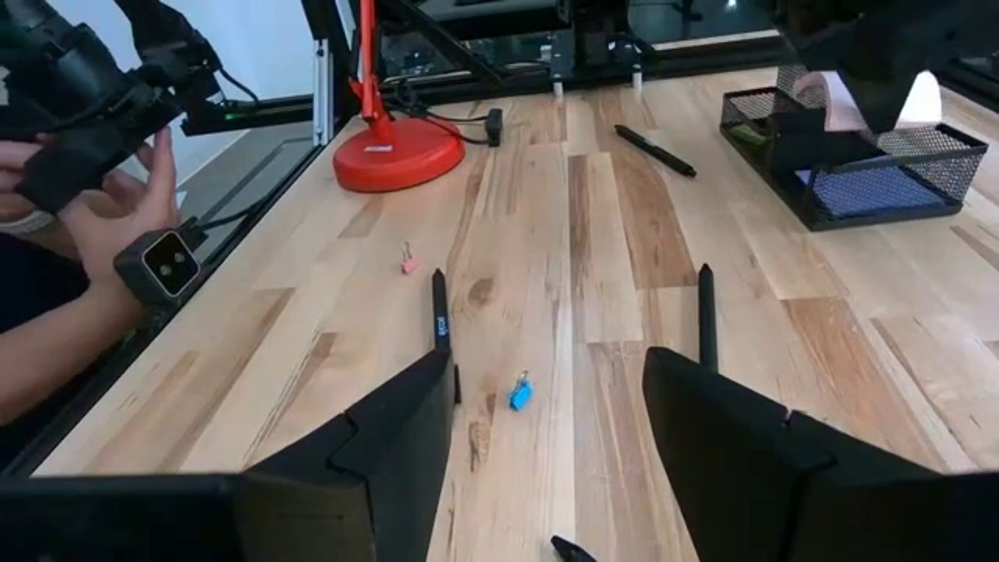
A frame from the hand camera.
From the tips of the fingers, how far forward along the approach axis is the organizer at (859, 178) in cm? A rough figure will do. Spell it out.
twenty-nine centimetres
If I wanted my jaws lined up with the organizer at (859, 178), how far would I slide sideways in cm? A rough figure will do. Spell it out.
right by twenty-five centimetres
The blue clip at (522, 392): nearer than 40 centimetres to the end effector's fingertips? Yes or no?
yes
